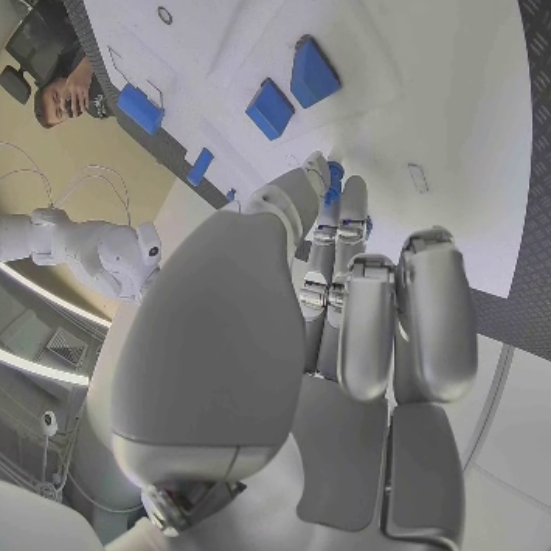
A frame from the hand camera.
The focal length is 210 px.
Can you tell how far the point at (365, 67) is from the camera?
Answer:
0.062 meters
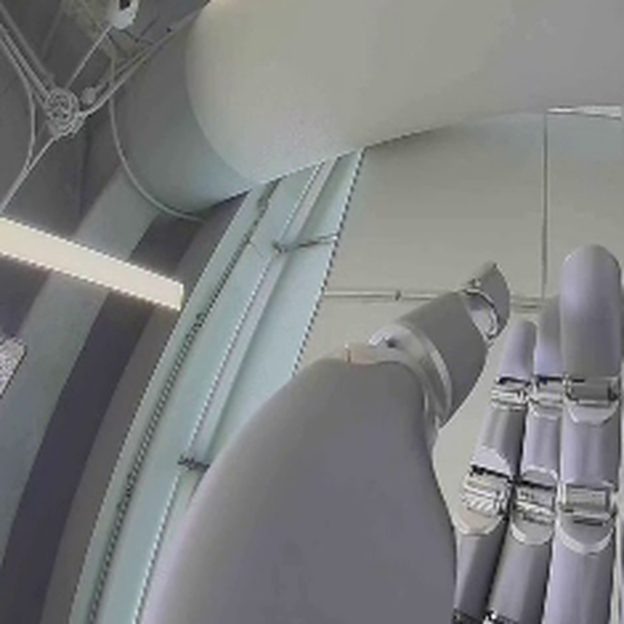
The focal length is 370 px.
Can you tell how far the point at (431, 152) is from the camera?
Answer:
1.658 meters
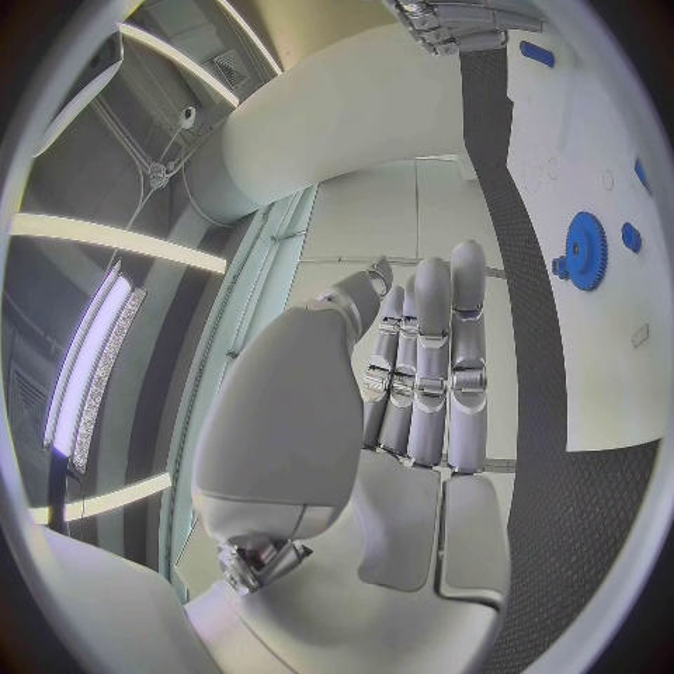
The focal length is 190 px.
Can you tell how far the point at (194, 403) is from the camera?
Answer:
1.443 meters
